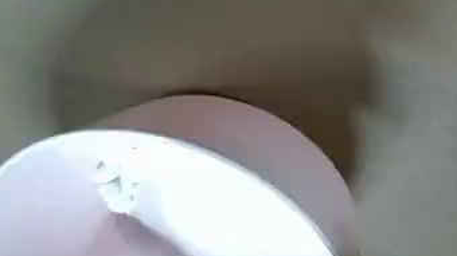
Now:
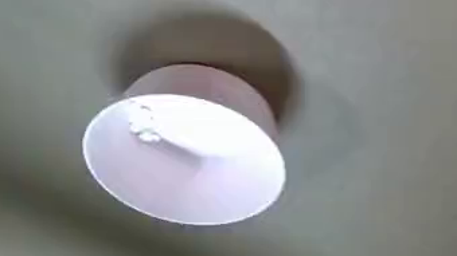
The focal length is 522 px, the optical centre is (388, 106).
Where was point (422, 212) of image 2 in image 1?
out of view
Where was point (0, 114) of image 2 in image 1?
out of view
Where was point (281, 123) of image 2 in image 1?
[364, 183]
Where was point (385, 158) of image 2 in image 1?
out of view
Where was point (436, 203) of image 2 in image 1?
out of view
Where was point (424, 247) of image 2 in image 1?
out of view
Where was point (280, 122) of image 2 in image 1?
[361, 181]
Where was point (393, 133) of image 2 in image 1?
out of view
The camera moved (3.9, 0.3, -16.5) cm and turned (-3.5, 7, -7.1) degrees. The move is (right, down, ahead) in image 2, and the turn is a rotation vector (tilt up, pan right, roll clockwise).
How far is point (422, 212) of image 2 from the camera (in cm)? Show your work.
Same point in image 1: out of view, so can't triangulate
Estimated depth ≈ 43.9 cm
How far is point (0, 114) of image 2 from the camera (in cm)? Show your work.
Same point in image 1: out of view, so can't triangulate
Estimated depth ≈ 35.2 cm
